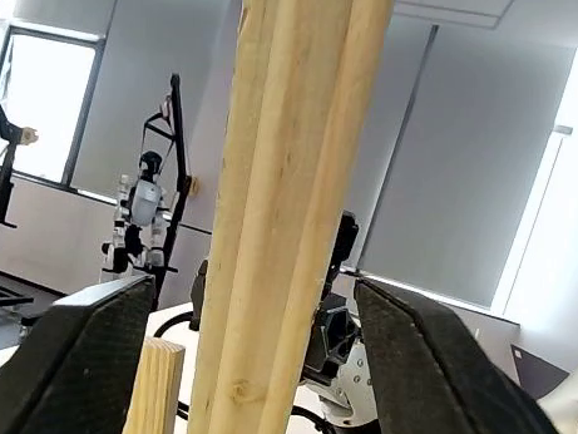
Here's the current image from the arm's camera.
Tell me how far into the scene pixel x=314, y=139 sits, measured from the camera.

The depth is 10.1 cm.

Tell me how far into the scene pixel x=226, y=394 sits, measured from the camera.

The depth is 12.3 cm.

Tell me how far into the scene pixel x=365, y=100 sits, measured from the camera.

The depth is 10.2 cm.

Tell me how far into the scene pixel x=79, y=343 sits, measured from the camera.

The depth is 6.0 cm.

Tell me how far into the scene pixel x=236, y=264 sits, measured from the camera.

The depth is 11.4 cm.

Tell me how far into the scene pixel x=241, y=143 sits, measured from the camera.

The depth is 10.3 cm.

